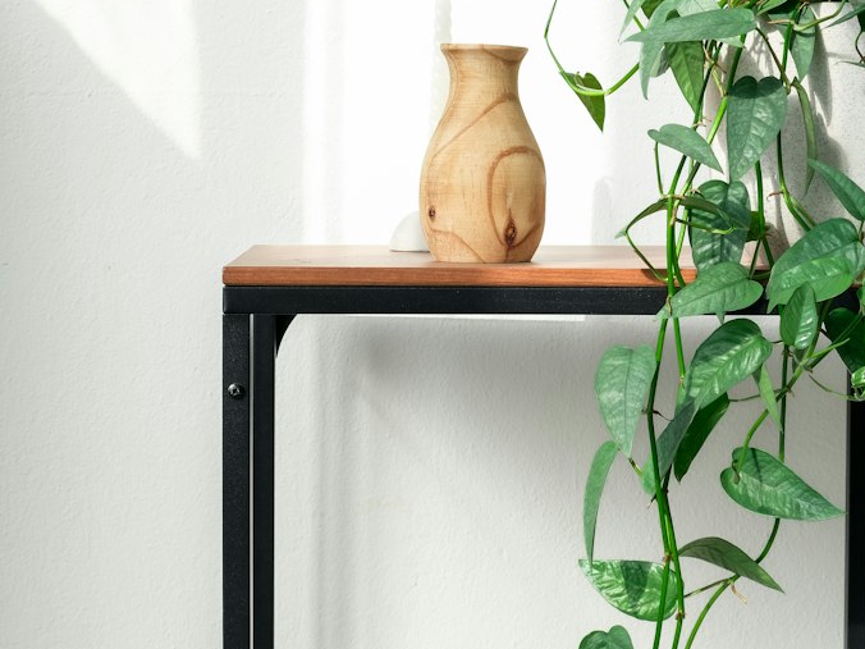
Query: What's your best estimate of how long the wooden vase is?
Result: Roughly 0.15 m
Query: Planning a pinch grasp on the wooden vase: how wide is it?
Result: Roughly 0.08 m
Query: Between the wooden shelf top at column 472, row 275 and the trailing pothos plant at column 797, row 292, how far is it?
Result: Roughly 0.22 m
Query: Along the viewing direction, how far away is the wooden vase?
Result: Roughly 1.74 m
